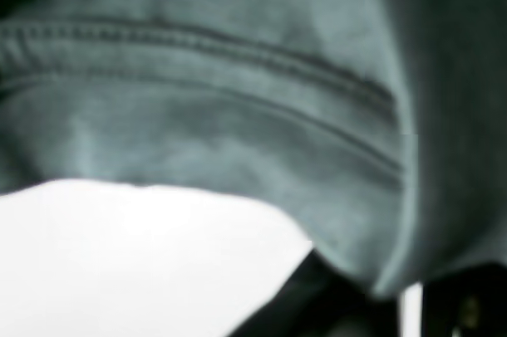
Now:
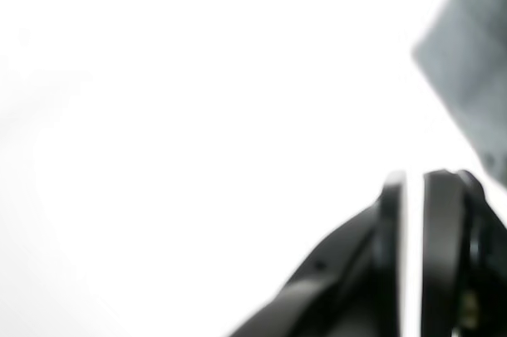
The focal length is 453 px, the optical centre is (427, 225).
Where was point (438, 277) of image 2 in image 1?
moved
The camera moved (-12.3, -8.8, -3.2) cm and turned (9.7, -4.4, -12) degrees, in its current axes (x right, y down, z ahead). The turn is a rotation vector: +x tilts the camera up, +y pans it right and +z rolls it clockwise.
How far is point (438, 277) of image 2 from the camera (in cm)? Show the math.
Same point in image 1: it moved, so can't triangulate
Depth by eye ≈ 9.4 cm
